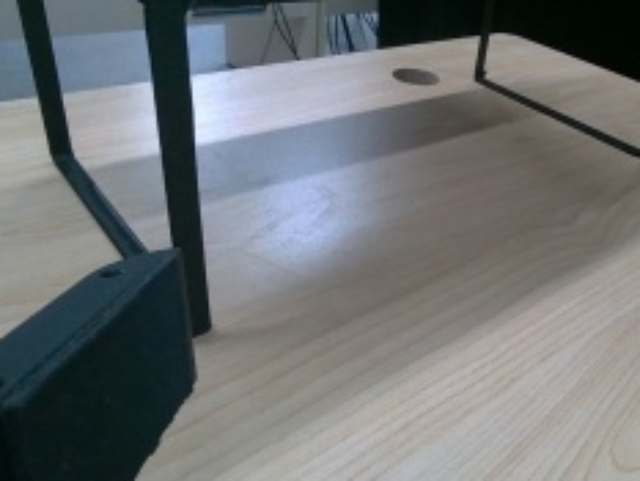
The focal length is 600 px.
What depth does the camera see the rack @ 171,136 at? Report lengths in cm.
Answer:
24.7 cm.
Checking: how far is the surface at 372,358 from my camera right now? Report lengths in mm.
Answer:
The depth is 309 mm.
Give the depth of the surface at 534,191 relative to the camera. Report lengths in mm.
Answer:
Somewhere near 476 mm.
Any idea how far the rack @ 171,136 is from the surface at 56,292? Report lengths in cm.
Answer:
About 14.3 cm, straight-line.
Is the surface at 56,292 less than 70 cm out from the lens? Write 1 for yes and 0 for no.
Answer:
1
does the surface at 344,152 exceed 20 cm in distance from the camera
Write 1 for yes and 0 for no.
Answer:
1
